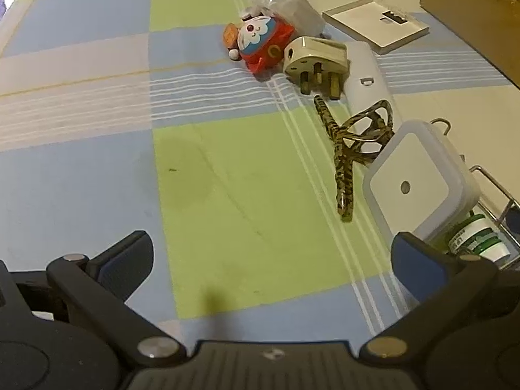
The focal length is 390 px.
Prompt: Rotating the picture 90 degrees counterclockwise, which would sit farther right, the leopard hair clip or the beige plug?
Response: The leopard hair clip.

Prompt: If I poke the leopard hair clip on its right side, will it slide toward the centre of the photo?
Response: Yes.

